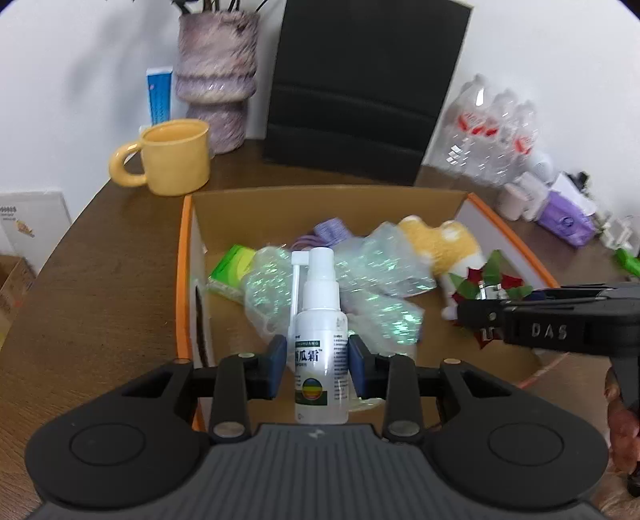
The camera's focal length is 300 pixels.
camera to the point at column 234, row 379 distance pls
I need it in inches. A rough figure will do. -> 3 in.
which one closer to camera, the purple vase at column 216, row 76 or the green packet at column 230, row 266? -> The green packet.
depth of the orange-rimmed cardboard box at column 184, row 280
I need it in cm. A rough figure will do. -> 17 cm.
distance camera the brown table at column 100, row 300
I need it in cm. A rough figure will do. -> 23 cm.
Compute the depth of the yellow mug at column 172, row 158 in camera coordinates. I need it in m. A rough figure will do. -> 0.32 m.
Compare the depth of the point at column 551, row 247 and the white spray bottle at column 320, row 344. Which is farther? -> The point at column 551, row 247.
